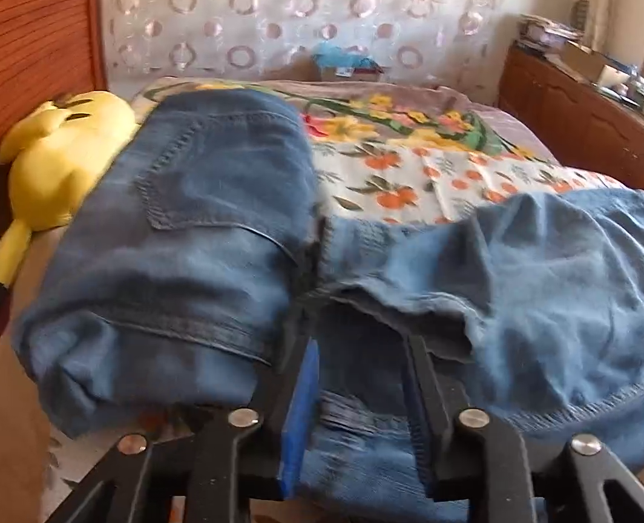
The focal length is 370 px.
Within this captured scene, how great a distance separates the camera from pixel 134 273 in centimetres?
14.9

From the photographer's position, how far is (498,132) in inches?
45.13

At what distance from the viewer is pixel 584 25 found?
1.373 m

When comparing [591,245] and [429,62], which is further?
[429,62]

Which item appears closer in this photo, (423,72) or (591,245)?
(591,245)

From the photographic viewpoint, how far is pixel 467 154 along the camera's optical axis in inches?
15.71

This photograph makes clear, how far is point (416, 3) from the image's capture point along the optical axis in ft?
5.058

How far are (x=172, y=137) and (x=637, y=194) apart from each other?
1.883ft

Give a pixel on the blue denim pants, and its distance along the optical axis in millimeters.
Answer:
(551, 287), 213 millimeters

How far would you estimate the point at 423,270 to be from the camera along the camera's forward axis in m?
0.206

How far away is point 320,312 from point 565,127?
181.2 centimetres

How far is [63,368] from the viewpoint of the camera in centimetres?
12.5

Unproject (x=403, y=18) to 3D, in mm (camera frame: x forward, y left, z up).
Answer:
(1607, -391, 1262)

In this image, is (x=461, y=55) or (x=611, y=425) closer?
(x=611, y=425)

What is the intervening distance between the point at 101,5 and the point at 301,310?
1153 mm

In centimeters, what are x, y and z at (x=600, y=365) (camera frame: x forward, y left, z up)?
(16.7, -16.0, -6.2)

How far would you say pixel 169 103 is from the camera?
0.284 meters

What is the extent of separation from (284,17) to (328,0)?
238 mm
